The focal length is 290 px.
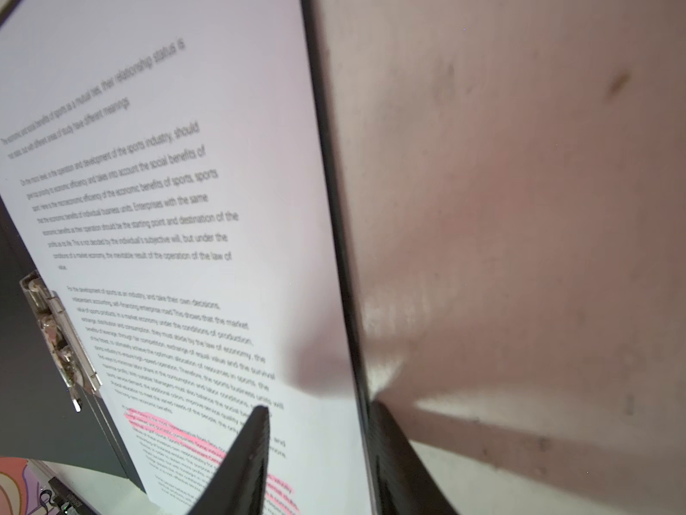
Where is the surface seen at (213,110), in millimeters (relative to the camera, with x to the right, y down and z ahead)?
(-35, -37, 75)

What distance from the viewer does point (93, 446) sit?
230mm

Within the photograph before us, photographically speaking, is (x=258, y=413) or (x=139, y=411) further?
(x=139, y=411)

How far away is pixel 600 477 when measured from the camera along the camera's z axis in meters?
0.075

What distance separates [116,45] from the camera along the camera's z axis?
0.259ft

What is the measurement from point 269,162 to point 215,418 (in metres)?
0.122

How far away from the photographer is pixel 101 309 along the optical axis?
145mm

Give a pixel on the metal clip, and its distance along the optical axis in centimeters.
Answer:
(61, 340), 17.9 centimeters

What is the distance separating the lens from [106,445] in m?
0.219

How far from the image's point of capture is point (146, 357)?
14.2cm

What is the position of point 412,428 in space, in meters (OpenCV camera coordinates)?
(0.021, 0.051, 0.094)

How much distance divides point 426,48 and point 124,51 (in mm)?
85

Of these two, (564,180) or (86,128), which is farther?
(86,128)

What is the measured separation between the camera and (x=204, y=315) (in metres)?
0.109

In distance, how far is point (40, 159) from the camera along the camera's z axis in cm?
11.7

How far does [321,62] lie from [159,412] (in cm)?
18.9

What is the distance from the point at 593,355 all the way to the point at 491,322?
19 mm

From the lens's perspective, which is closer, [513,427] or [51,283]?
[513,427]
